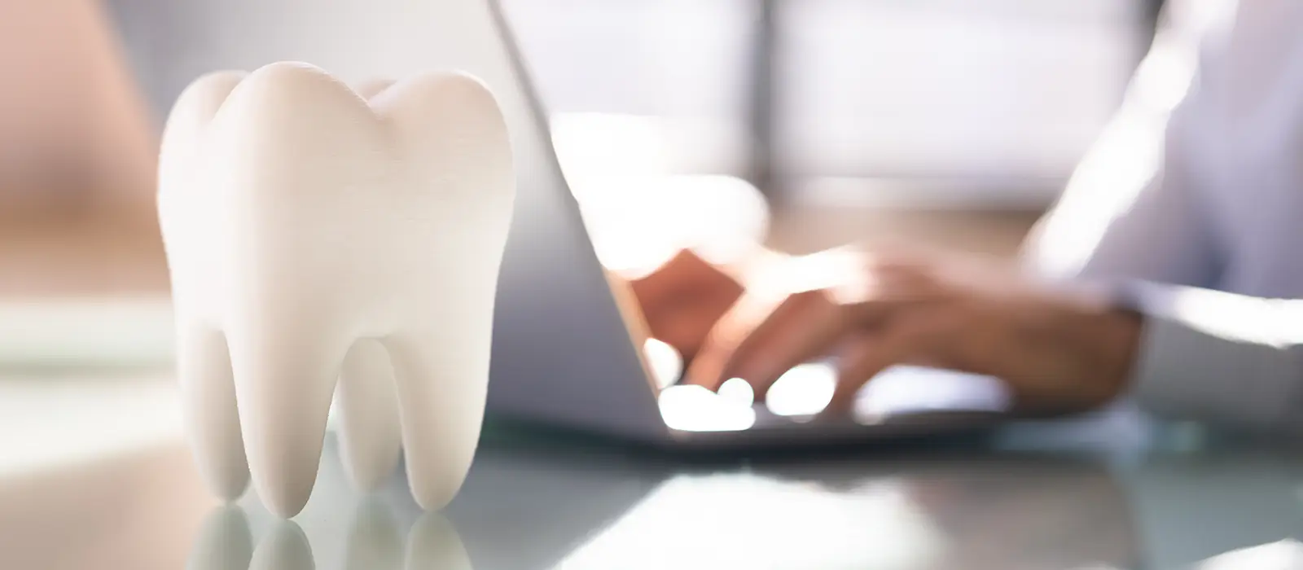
Prompt: how far apart the spot at (524, 341) and the tooth model located at (335, 275)
I need it in inches.
Response: 3.8

Prompt: how far apart the spot at (432, 379) and the spot at (561, 300)
I need it in inches.
Response: 2.1

Prompt: Tell me the distance between the camera and the tooth model. I need it in inches.
Response: 15.9

Prompt: Guess how far the spot at (561, 300) is from the lens. I need it in inches.
Response: 18.6

Prompt: Give me the depth of the spot at (432, 379). I need it in inches.
Response: 17.0

Prompt: Who is nearer to the camera, the spot at (458, 225) or the spot at (524, 341)?
Response: spot at (458, 225)

